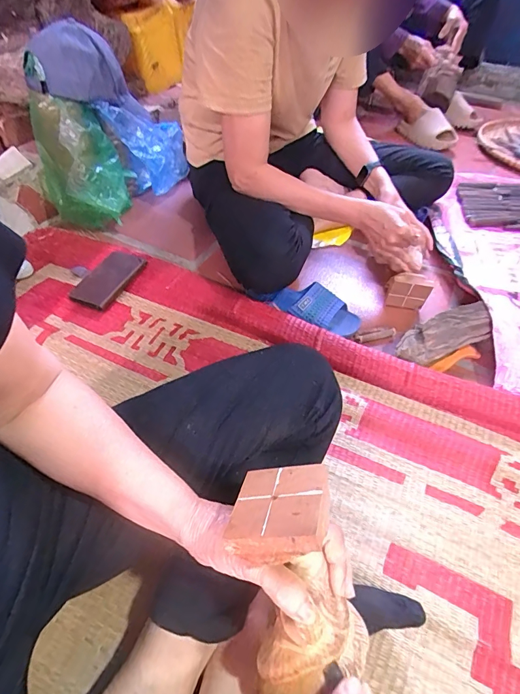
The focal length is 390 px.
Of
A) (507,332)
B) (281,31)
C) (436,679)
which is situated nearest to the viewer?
(436,679)

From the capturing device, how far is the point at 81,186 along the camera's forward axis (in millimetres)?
771

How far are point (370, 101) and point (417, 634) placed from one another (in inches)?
60.16

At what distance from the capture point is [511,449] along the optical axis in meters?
0.570

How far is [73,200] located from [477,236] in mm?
888

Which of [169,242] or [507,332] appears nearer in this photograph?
[507,332]

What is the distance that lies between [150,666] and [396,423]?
416 millimetres

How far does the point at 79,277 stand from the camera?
77.1 centimetres

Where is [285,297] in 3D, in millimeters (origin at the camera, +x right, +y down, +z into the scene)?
(49, -96, 755)

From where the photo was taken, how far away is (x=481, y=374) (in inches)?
26.92

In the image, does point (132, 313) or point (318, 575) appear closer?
point (318, 575)

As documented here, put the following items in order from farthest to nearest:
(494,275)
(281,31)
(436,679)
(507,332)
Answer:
(494,275), (507,332), (281,31), (436,679)

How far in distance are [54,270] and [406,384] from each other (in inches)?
27.20

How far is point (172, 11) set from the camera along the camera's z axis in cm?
100.6

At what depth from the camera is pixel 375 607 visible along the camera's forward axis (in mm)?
386

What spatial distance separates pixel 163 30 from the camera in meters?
1.029

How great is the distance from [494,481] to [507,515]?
4.4cm

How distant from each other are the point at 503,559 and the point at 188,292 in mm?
620

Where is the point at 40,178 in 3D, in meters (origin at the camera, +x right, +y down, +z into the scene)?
(-0.459, -0.351, 0.824)

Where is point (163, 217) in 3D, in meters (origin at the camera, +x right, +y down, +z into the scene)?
(-0.228, -0.305, 0.933)

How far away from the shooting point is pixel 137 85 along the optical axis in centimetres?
104.8

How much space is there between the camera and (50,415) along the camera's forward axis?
1.121 ft

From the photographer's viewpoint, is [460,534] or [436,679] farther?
[460,534]
